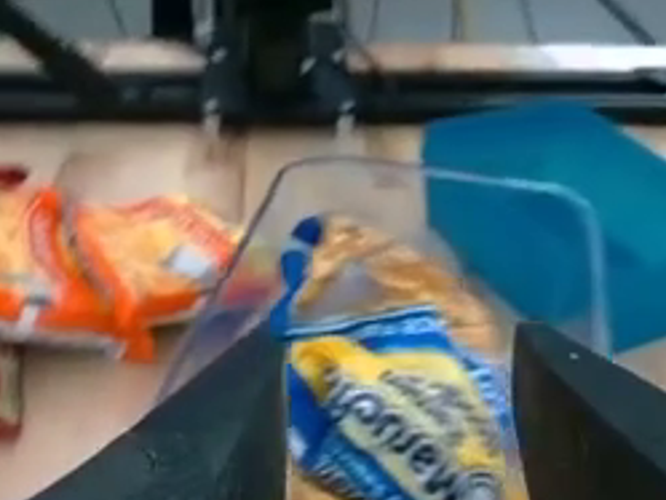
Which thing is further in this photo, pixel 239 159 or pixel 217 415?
pixel 239 159

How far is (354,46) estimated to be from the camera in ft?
2.645

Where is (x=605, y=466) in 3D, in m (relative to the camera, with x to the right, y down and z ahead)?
(0.025, 0.020, 0.080)

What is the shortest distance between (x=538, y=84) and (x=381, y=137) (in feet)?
0.562

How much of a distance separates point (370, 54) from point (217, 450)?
0.773 m

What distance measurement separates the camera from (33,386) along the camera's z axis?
1.479 feet

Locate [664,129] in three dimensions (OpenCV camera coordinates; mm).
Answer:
(279, -102, 723)

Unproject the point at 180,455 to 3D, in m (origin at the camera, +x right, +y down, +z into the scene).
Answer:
(-0.012, 0.016, 0.070)

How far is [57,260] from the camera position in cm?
46.1

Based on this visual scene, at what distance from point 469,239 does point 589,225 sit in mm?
115

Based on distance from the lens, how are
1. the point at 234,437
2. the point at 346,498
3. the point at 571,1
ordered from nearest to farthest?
the point at 234,437, the point at 346,498, the point at 571,1

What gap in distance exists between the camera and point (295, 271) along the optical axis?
348 mm

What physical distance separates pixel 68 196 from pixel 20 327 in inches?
3.78

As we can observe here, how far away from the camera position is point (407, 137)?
2.286 feet

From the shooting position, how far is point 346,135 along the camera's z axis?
2.285 feet

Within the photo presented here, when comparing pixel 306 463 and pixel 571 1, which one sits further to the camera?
pixel 571 1

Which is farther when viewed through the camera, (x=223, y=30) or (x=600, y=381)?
(x=223, y=30)

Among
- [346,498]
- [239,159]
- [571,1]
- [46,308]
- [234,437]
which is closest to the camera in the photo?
[234,437]

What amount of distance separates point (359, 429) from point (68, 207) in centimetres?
26.8

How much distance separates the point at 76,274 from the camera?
46.0 centimetres

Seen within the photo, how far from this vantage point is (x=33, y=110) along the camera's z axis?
2.293 feet

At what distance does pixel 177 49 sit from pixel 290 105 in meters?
0.193

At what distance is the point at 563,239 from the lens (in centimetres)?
46.0
